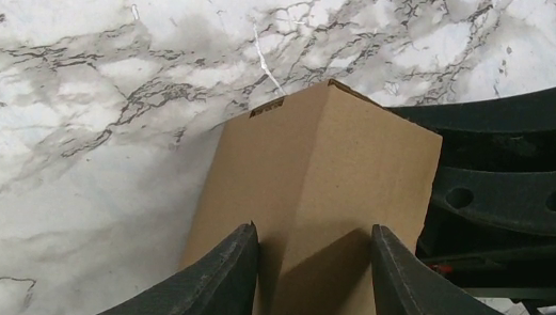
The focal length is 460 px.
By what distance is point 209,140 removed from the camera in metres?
0.227

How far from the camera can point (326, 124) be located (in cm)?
14.3

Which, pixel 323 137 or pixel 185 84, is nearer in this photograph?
pixel 323 137

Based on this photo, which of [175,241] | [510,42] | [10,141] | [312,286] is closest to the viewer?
[312,286]

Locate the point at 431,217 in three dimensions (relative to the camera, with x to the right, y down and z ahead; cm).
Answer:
(6.5, 2.5, 18.7)

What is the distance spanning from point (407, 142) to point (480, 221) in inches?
1.41

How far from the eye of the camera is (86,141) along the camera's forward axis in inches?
8.03

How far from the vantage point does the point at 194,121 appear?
8.82 inches

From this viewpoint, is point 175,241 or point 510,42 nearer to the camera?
point 175,241

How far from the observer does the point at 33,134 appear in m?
0.196

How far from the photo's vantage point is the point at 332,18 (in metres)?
0.260

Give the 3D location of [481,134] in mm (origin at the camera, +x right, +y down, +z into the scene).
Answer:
(75, -9, 163)

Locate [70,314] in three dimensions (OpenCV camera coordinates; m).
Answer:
(-0.084, 0.065, 0.198)

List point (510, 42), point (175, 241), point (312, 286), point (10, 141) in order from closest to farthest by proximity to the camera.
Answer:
point (312, 286) < point (10, 141) < point (175, 241) < point (510, 42)

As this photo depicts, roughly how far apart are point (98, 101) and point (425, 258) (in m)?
0.153

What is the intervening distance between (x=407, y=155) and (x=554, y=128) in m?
0.050

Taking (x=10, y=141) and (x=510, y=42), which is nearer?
(x=10, y=141)

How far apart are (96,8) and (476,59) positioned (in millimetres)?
239

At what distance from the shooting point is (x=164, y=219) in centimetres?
21.6

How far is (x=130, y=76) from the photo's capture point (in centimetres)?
21.3

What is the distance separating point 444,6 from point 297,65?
0.405 feet

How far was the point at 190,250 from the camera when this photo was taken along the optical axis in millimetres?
211

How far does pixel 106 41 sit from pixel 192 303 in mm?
156
